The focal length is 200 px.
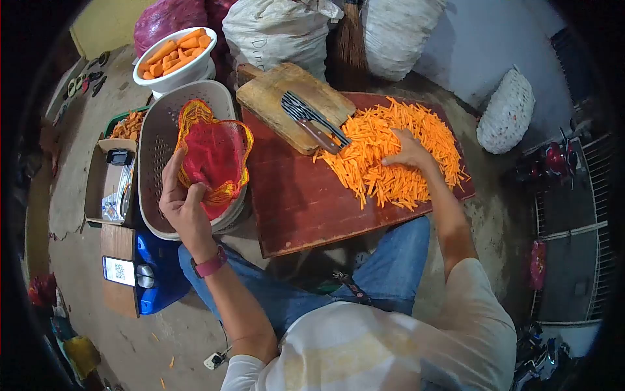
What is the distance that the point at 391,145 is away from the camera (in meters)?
0.521

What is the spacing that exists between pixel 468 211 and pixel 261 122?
153.9cm

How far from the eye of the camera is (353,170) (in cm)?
49.9

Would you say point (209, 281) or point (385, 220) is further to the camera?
point (385, 220)

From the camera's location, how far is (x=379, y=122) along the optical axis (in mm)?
549

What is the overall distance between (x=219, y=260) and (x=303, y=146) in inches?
12.35

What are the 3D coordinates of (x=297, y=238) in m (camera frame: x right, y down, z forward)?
(-0.052, 0.075, 0.450)

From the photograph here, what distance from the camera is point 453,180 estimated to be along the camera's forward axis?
63.0cm

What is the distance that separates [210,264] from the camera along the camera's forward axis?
0.291 metres

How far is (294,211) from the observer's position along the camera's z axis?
0.454 meters

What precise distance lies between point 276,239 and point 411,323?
12.88 inches

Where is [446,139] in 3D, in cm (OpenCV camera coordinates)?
(47.1, -24.5, 60.5)

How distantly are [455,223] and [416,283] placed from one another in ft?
0.768

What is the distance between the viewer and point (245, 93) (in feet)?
1.533

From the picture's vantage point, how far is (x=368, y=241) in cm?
102.1

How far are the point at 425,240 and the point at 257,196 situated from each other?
0.498 meters

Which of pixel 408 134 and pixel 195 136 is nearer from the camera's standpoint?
pixel 195 136

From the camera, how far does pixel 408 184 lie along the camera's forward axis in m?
0.539

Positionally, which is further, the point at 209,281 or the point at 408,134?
the point at 408,134

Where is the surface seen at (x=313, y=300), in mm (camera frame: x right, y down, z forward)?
(-16, 236, 454)

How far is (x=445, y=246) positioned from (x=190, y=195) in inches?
19.51
